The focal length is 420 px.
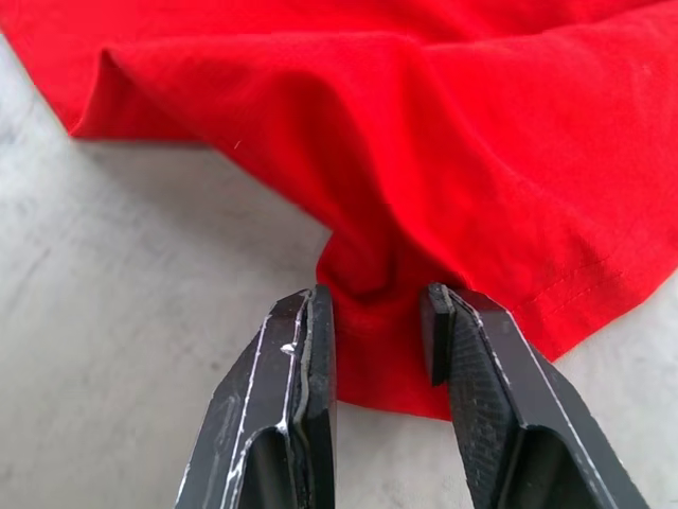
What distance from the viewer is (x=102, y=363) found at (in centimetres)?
9.5

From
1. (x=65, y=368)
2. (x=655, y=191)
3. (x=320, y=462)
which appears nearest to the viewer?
(x=320, y=462)

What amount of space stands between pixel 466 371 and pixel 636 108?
104 millimetres

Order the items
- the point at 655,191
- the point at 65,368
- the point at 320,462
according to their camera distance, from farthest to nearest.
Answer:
the point at 655,191 > the point at 65,368 > the point at 320,462

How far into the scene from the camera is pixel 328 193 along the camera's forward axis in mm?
99

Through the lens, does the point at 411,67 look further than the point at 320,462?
Yes

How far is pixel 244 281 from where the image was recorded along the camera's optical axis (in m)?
0.105

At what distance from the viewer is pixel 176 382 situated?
96mm

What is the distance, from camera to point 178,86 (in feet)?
0.306

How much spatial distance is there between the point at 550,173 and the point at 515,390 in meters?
0.074

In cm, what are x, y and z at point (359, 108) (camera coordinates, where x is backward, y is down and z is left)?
(-8.8, -3.1, -0.4)

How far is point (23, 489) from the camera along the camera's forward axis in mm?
84

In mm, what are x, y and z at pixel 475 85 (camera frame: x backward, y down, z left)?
(-112, -45, -37)

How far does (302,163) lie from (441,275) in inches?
1.61

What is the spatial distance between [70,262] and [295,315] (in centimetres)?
6.5

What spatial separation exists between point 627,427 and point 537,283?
0.148 ft

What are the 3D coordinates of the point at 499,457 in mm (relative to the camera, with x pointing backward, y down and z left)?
(-63, 31, -25)

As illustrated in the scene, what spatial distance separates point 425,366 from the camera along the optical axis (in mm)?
95

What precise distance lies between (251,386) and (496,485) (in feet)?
0.135

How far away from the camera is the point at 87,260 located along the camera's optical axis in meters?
0.104

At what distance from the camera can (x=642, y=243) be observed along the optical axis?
0.373ft

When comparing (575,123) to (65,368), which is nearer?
(65,368)

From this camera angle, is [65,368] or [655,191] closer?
[65,368]
